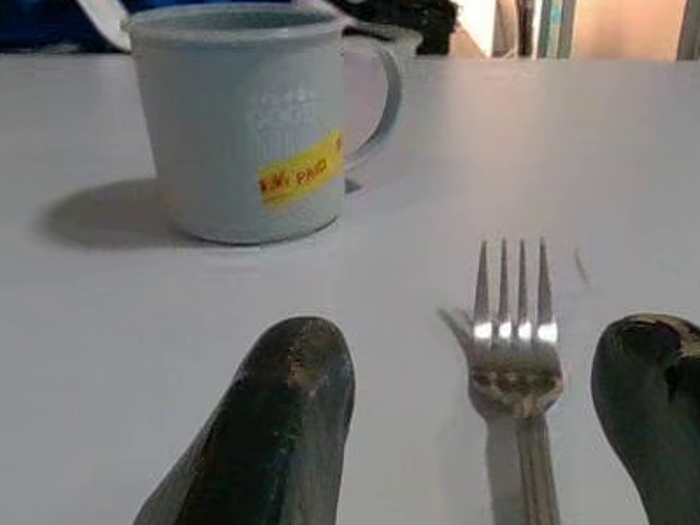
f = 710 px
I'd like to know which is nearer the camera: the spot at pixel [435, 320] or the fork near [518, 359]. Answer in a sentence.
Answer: The fork near [518, 359] is in front.
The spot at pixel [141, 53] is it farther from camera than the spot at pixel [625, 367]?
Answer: Yes.
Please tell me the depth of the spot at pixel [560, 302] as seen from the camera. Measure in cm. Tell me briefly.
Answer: Looks like 23.0 cm.
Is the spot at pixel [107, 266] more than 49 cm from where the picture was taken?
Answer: No.
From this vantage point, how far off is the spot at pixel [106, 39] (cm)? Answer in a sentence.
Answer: Its depth is about 72.7 cm.
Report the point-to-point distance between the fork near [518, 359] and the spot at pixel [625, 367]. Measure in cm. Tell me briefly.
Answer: Straight line: 10.3 cm.
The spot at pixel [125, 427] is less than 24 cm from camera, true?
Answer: Yes.
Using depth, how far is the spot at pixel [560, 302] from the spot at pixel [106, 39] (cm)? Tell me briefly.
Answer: approx 62.5 cm
